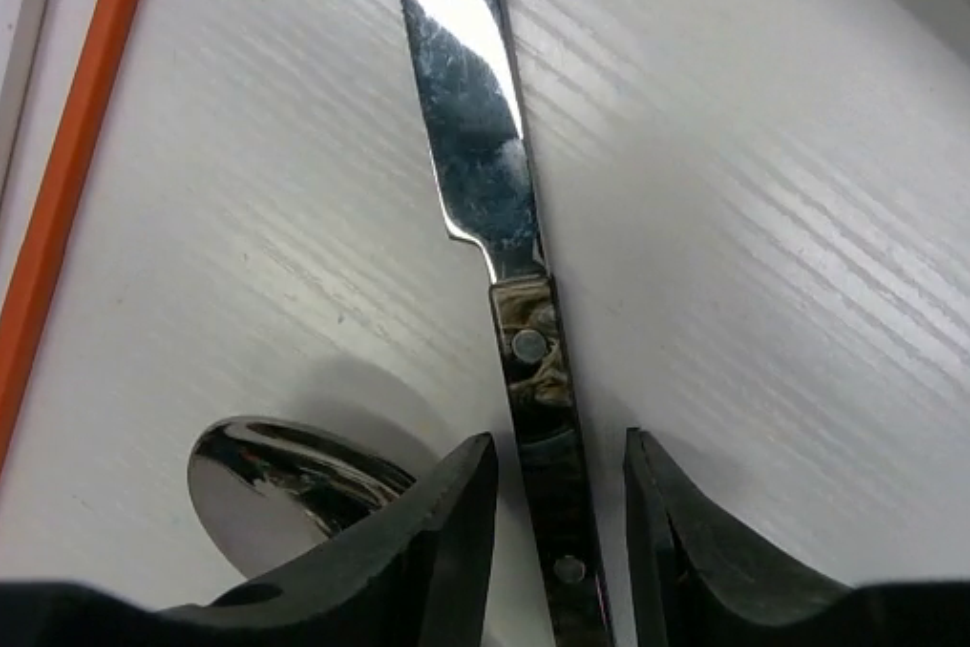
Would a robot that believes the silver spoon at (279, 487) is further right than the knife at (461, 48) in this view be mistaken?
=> yes
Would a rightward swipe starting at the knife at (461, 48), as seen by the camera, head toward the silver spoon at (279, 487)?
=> no
